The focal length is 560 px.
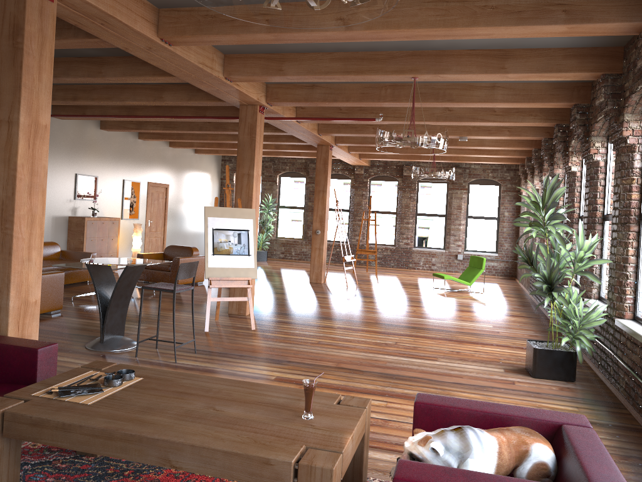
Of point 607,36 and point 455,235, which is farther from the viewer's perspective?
point 455,235

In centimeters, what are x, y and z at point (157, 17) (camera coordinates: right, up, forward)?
(-154, 185, 521)

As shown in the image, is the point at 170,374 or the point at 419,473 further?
the point at 170,374

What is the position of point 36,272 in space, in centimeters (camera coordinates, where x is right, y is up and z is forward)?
(-209, -42, 407)

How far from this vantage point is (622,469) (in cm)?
361

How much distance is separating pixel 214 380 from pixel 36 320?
1.74m

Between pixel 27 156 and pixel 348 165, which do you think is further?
pixel 348 165

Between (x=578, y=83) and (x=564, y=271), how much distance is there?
2596 millimetres

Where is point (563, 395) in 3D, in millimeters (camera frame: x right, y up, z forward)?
(2243, -1664, 5129)

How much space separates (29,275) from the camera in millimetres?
4003

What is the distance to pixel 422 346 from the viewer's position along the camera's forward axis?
22.4 feet

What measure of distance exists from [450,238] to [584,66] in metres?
11.0

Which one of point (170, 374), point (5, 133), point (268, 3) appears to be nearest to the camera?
point (268, 3)

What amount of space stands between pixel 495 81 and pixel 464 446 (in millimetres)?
5785

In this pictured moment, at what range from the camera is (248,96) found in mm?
7521

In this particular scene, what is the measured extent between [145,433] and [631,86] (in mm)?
5138

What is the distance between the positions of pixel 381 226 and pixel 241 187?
9445 mm

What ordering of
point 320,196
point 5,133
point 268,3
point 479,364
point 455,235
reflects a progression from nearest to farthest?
point 268,3
point 5,133
point 479,364
point 320,196
point 455,235

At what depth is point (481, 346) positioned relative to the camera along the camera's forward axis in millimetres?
6965

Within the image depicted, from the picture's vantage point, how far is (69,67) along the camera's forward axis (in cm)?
720

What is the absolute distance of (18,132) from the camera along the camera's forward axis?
3847mm

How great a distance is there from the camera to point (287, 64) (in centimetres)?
645

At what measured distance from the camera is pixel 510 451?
2.46 metres
